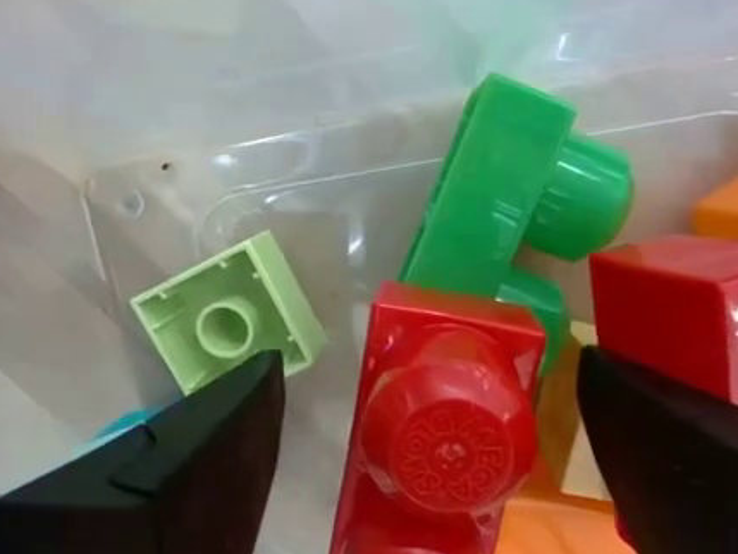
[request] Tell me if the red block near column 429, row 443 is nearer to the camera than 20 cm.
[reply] Yes
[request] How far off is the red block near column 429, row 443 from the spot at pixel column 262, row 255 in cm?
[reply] 8.1
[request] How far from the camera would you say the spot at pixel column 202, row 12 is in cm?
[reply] 14.2
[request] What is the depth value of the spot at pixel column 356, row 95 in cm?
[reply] 14.2
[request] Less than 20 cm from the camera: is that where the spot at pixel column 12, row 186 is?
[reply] Yes
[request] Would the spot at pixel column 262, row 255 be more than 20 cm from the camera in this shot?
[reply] No
